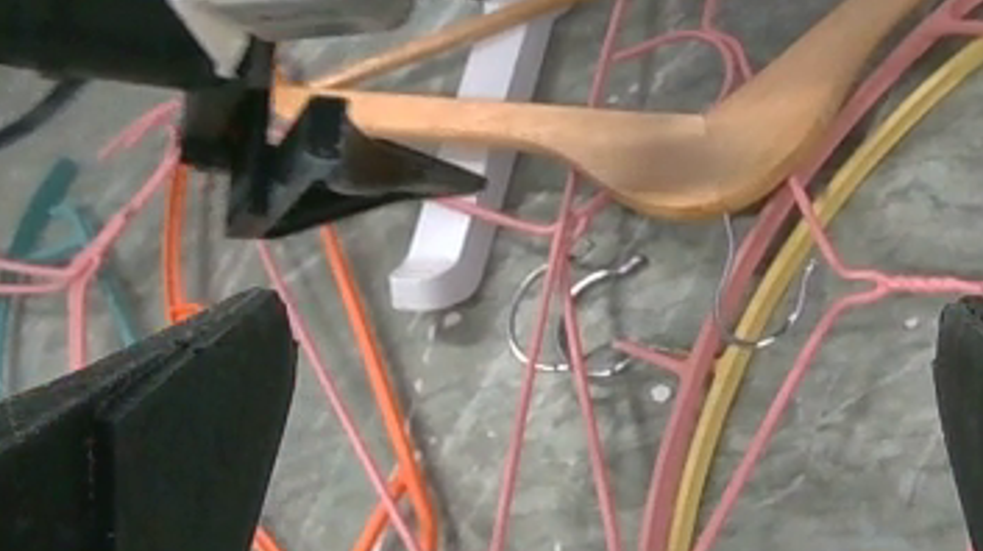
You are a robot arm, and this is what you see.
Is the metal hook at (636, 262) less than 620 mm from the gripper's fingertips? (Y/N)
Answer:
Y.
